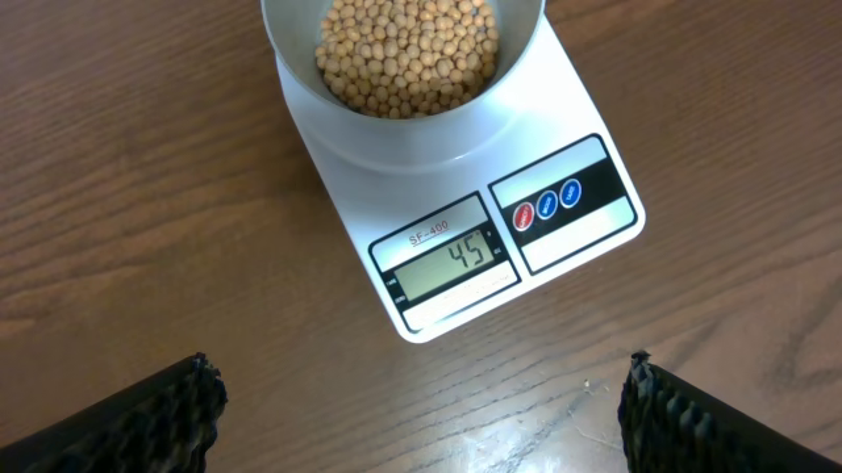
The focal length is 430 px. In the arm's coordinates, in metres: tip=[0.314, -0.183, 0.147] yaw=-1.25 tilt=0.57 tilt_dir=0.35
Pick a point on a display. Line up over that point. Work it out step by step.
Display: pixel (453, 256)
Spot straight below the gripper: (428, 327)
Offset right in the picture: about 0.014 m
Offset up in the picture: about 0.039 m
Picture right, in the arm's axes = (cos(yaw), sin(yaw)) = (cos(-1.25), sin(-1.25)) = (0.315, -0.949)
Picture up, in the arm's axes = (-sin(yaw), cos(yaw)) = (0.949, 0.315)
Move = offset right * picture right + offset up * picture up = 0.014 * (0.315, -0.949) + 0.039 * (0.949, 0.315) = (0.041, -0.001) m
New position = tip + move = (0.314, -0.183) + (0.041, -0.001) = (0.355, -0.184) m
Distance to move = sqrt(0.041^2 + (-0.001)^2) = 0.041 m
Lined up to begin with (within 0.02 m)? 0.041 >= 0.02, so no
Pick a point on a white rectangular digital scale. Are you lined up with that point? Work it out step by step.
White rectangular digital scale: pixel (394, 197)
Spot straight below the gripper: (428, 327)
Offset right in the picture: about -0.018 m
Offset up in the picture: about 0.069 m
Picture right, in the arm's axes = (cos(yaw), sin(yaw)) = (cos(-1.25), sin(-1.25)) = (0.315, -0.949)
Picture up, in the arm's axes = (-sin(yaw), cos(yaw)) = (0.949, 0.315)
Move = offset right * picture right + offset up * picture up = -0.018 * (0.315, -0.949) + 0.069 * (0.949, 0.315) = (0.060, 0.039) m
New position = tip + move = (0.314, -0.183) + (0.060, 0.039) = (0.374, -0.144) m
Distance to move = sqrt(0.060^2 + 0.039^2) = 0.072 m
Lined up (within 0.02 m)? 0.072 >= 0.02, so no
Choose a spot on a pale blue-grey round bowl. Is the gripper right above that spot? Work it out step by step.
Pale blue-grey round bowl: pixel (408, 68)
Spot straight below the gripper: (428, 327)
Offset right in the picture: about -0.010 m
Offset up in the picture: about 0.126 m
Picture right, in the arm's axes = (cos(yaw), sin(yaw)) = (cos(-1.25), sin(-1.25)) = (0.315, -0.949)
Picture up, in the arm's axes = (-sin(yaw), cos(yaw)) = (0.949, 0.315)
Move = offset right * picture right + offset up * picture up = -0.010 * (0.315, -0.949) + 0.126 * (0.949, 0.315) = (0.116, 0.049) m
New position = tip + move = (0.314, -0.183) + (0.116, 0.049) = (0.430, -0.134) m
Distance to move = sqrt(0.116^2 + 0.049^2) = 0.126 m
Lined up (within 0.02 m)? 0.126 >= 0.02, so no
